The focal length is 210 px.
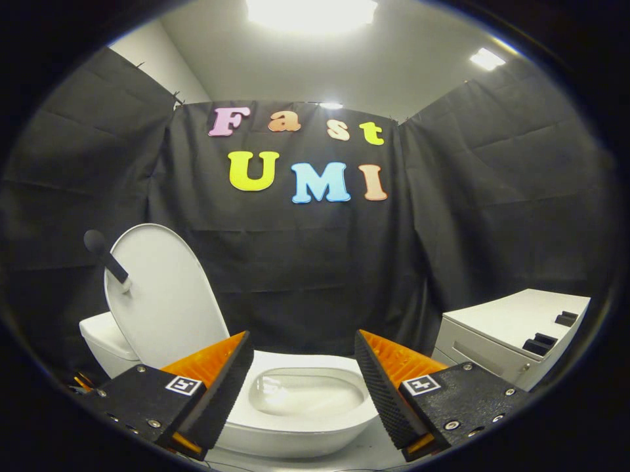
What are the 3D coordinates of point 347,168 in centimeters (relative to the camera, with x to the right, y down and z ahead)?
(21.0, -49.8, 131.3)

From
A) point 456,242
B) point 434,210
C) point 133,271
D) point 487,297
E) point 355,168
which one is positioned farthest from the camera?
point 355,168

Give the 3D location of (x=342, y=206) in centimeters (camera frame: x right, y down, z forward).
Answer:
(16.4, -19.8, 124.9)

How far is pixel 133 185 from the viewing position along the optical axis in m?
0.803

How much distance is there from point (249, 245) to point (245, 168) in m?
0.533

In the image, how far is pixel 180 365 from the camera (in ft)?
0.269

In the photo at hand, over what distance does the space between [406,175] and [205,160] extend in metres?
1.303

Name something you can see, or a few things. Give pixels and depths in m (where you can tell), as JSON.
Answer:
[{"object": "dark knobbed handle", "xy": [105, 257]}, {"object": "white cabinet", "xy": [506, 331]}, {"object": "white oval plastic toilet lid", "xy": [163, 295], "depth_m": 0.303}, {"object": "white ceramic bowl", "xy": [304, 420]}]

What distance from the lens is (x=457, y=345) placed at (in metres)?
0.369

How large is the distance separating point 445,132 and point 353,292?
1.294 m

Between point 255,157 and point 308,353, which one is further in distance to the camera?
point 255,157

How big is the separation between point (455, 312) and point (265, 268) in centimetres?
89.9

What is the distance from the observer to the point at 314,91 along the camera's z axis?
2.116 meters

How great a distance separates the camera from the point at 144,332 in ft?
0.713

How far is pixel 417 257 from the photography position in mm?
1172

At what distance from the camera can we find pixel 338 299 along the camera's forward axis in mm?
1131

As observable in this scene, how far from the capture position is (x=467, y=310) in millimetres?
463

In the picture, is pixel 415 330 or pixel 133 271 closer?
pixel 133 271
